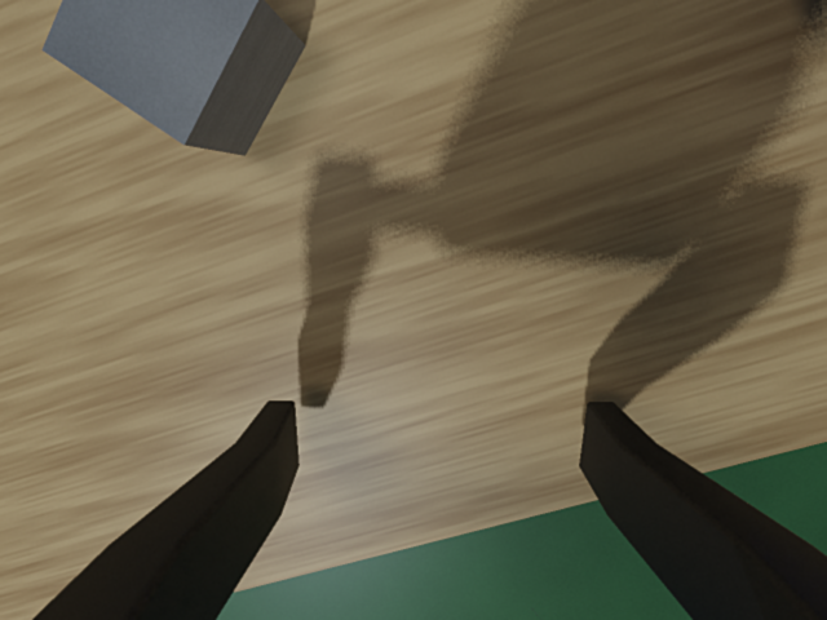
**How far is the block displaced sideways from the gripper fingers (cm)?**
Left: 5.5 centimetres

**is it lined up with the spot at 357,315 within 2 centimetres or not
(Y/N)**
N

**In the wrist image, what vertical offset does the block have from the end effector's pointing axis (cm)?**
Up: 9.3 centimetres

**Gripper-to-spot at 763,61 alignment offset, please. I need it in cm.**
Right: 8.1 centimetres, up: 9.8 centimetres

**Would a move to the left bring the gripper in line with the spot at 191,189? (Y/N)**
Y

**How much reach is still needed along the approach axis to get level with the spot at 763,61 (cm)?**
1.5 centimetres

